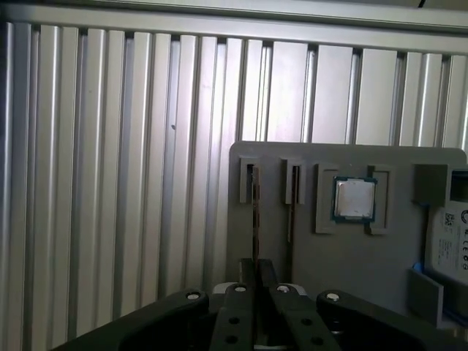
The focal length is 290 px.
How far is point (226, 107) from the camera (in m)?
0.248
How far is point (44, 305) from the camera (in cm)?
25.4
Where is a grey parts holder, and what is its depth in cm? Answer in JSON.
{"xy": [361, 259], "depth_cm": 24.9}
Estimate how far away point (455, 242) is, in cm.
21.3
